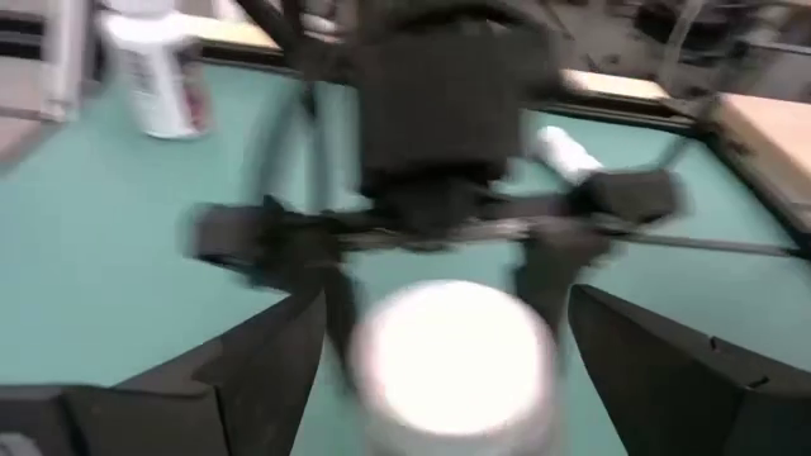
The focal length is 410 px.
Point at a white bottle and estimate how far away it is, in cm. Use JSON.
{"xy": [153, 46], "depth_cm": 32.4}
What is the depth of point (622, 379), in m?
0.084
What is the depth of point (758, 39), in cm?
261.5
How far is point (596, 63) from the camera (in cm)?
299.9
